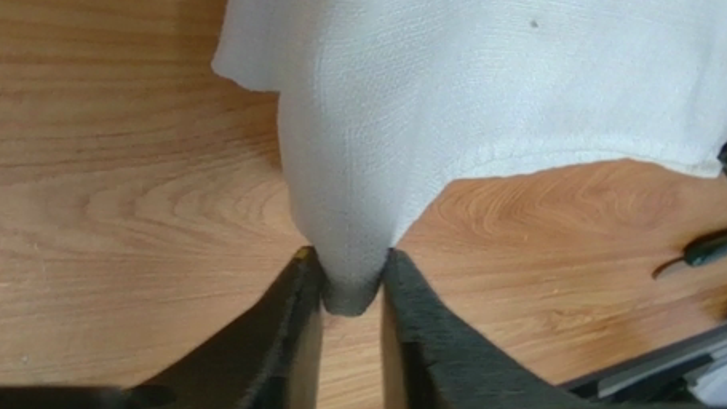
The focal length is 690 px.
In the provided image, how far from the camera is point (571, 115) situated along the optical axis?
8.44 inches

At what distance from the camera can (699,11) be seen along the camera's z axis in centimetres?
21.5

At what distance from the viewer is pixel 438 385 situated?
0.078 meters

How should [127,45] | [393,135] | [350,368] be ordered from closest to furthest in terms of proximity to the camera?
[127,45] → [393,135] → [350,368]

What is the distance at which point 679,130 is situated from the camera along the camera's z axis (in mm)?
257

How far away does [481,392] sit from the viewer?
0.250 feet

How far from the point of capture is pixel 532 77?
0.189 metres

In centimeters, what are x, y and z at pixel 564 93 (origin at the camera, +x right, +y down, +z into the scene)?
(5.9, -3.3, 20.3)

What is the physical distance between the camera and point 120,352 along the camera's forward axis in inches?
7.17

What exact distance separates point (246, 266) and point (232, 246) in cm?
1.1

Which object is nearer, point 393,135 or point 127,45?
point 127,45

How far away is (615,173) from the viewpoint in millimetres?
278

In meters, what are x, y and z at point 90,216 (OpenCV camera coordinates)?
(-0.057, 0.002, 0.144)

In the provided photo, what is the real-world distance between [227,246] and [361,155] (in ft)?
0.184

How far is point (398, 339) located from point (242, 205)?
8.1 cm

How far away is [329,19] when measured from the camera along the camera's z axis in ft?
0.409

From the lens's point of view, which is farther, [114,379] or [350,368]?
[350,368]

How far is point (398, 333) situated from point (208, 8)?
0.069 m

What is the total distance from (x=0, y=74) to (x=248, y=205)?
69 mm

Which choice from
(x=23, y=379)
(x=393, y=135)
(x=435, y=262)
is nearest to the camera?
(x=393, y=135)

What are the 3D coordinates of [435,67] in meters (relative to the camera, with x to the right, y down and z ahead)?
(0.016, -0.031, 0.157)

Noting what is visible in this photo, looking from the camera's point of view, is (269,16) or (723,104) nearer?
(269,16)

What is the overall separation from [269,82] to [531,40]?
0.076 m
